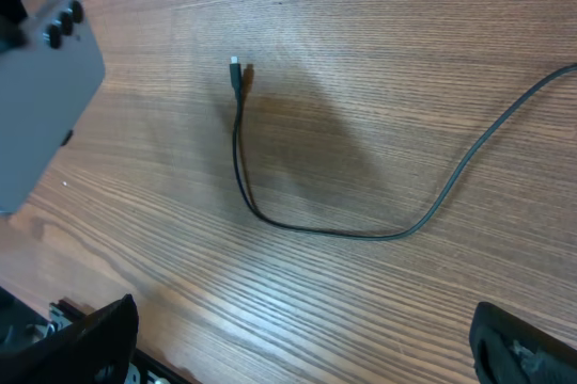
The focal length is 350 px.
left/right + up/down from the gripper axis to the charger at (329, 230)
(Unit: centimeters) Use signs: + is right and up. [2.2, -9.6]
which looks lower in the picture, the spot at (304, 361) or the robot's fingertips the spot at (304, 361)
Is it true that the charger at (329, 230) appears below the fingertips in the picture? no
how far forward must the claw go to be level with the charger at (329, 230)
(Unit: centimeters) 20.6
